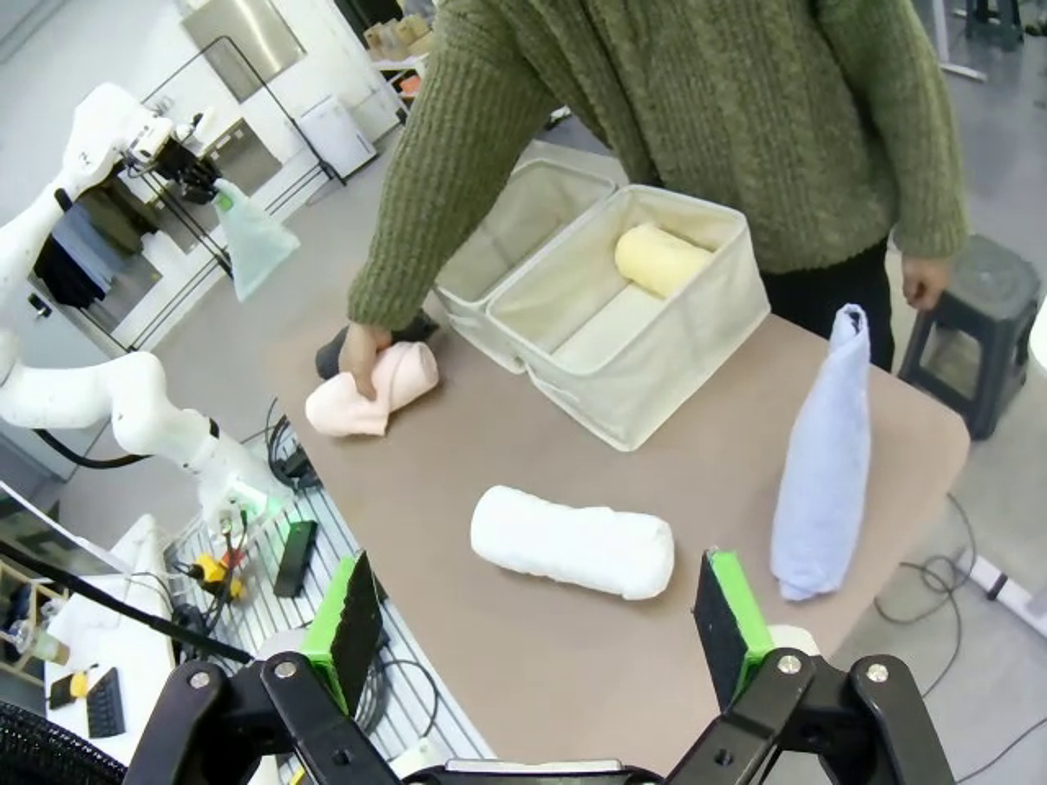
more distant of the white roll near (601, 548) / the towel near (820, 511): The white roll.
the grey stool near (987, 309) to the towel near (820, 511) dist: 100.7 cm.
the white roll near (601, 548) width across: 7.5 cm.
